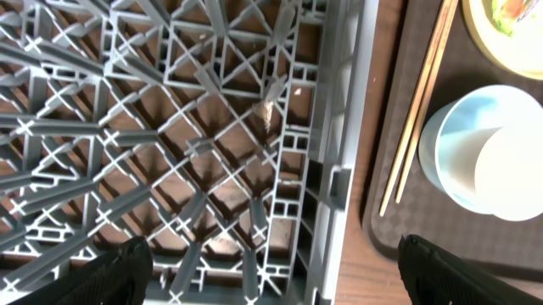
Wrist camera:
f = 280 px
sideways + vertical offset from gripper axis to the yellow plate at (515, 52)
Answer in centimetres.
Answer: Shift 26.2 cm right and 4.1 cm up.
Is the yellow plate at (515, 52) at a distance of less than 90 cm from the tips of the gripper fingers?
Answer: Yes
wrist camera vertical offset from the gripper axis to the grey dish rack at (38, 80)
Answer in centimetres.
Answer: Offset is 2.1 cm up.
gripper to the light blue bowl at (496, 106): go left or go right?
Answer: Right, I think.
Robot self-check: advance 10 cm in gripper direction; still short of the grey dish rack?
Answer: Yes
